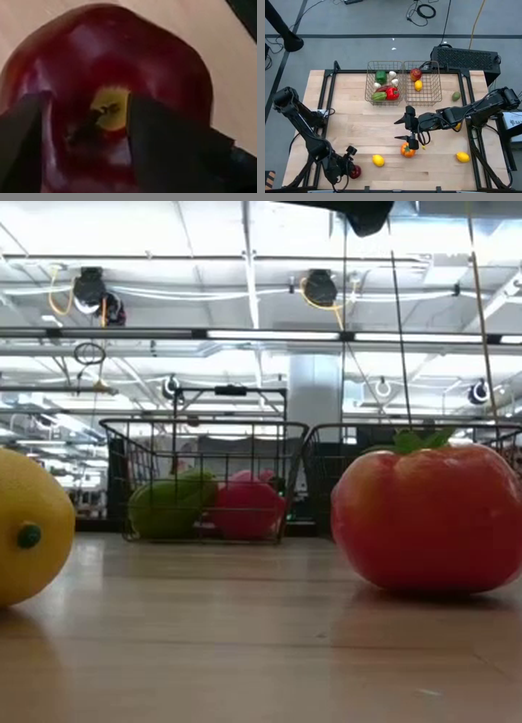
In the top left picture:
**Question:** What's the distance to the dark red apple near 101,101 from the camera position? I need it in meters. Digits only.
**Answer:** 0.118

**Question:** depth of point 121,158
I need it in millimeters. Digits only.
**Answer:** 119

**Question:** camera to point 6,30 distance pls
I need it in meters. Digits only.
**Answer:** 0.191

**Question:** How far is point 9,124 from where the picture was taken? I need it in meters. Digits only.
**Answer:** 0.083

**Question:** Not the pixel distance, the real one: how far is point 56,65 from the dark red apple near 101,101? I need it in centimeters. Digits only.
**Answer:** 1.6

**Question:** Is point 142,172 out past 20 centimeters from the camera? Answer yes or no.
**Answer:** no

